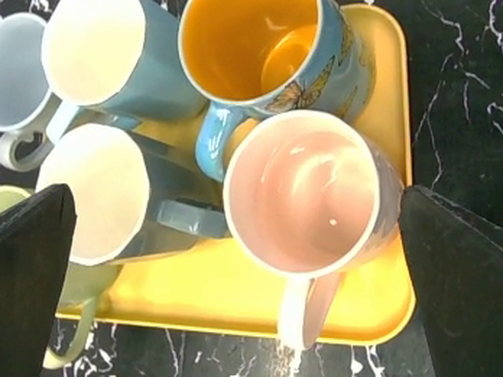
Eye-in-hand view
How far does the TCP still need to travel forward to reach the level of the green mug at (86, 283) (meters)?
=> 0.094 meters
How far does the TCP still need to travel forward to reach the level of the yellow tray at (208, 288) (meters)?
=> 0.090 meters
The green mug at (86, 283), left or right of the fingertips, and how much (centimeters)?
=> left by 11.0 centimeters
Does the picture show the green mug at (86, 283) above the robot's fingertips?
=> nope
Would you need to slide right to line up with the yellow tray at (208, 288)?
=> nope
